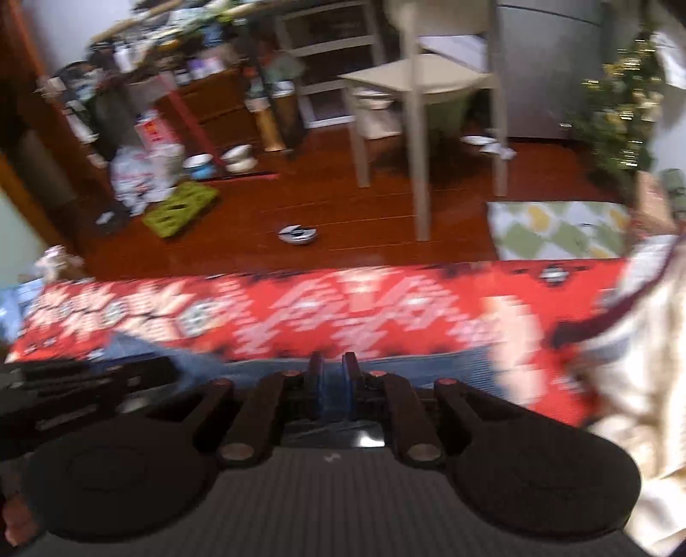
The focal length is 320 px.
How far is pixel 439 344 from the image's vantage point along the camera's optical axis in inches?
7.78

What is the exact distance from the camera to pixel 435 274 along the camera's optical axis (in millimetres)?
231

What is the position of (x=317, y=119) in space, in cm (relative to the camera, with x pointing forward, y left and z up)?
(152.7, 7.7, 86.3)

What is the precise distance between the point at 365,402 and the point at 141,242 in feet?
4.982

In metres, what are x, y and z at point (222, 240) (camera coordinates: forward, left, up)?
(1.138, 0.410, 0.162)

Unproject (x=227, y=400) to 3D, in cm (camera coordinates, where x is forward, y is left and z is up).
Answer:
(7.6, 2.7, -3.1)

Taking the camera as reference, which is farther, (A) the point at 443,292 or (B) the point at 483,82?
(B) the point at 483,82

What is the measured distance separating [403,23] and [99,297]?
2.326ft

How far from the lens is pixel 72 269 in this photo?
1.084 m

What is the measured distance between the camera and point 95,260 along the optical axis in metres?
1.337

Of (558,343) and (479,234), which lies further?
(479,234)

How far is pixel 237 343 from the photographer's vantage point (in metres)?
0.235

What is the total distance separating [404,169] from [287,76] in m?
0.722

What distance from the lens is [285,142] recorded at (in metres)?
1.312

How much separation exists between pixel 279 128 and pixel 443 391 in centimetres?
139.3

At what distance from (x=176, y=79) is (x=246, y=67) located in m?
0.357

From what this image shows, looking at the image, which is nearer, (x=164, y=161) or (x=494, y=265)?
(x=494, y=265)

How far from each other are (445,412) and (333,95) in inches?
65.32

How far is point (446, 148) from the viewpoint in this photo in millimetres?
1173

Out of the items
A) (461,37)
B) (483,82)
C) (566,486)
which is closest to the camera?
(566,486)

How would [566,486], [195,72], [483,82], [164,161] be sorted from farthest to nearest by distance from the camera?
[164,161] → [195,72] → [483,82] → [566,486]

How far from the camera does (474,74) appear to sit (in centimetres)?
66.9

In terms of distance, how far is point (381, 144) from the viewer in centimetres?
130.2
